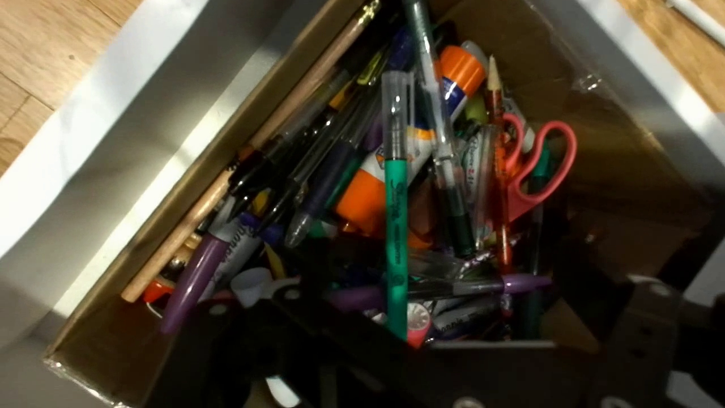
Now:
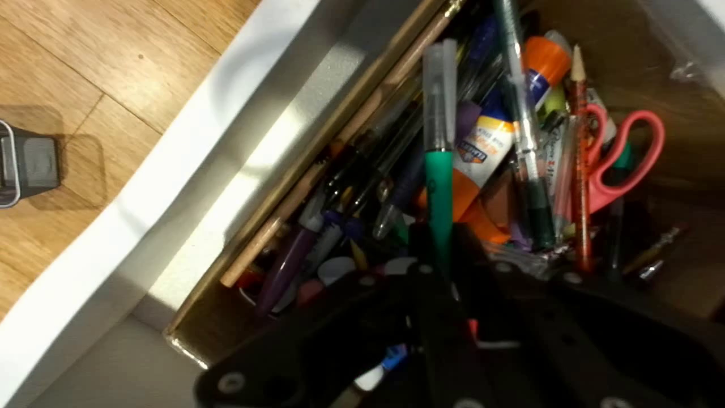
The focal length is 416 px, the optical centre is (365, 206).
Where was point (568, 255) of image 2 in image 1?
[492, 262]
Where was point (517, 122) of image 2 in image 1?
[433, 130]
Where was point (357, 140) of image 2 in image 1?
[265, 145]
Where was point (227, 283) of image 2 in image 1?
[130, 298]
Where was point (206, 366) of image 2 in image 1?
[97, 393]
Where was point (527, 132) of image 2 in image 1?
[442, 140]
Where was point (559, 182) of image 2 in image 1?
[479, 189]
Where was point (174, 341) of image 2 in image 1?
[54, 364]
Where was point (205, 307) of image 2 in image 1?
[100, 324]
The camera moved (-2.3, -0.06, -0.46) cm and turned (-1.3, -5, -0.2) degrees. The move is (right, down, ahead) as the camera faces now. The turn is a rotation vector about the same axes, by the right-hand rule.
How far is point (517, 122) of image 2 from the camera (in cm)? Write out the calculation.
In image 1: (433, 130)
Lens distortion: small
With the camera's turn undone = (433, 130) rotated by (1.3, 5, 0.2) degrees = (472, 119)
Disparity in x = 472 - 517 = -45 px
Pixels from centre = 472 - 365 = 107 px
Depth = (focal length × move right - pixels from centre × move ahead) / disparity = (416 × (-2.3) - 107 × (-0.46)) / (-45) = (-956.8 - (-49.22)) / (-45) = -907.58 / (-45) = 20.2 cm
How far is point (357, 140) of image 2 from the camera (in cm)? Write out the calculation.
In image 1: (265, 145)
Lens distortion: small
With the camera's turn undone = (265, 145) rotated by (1.3, 5, 0.2) degrees = (303, 136)
Disparity in x = 303 - 357 = -54 px
Pixels from centre = 303 - 365 = -62 px
Depth = (focal length × move right - pixels from centre × move ahead) / disparity = (416 × (-2.3) - (-62) × (-0.46)) / (-54) = (-956.8 - 28.52) / (-54) = -985.32 / (-54) = 18.2 cm
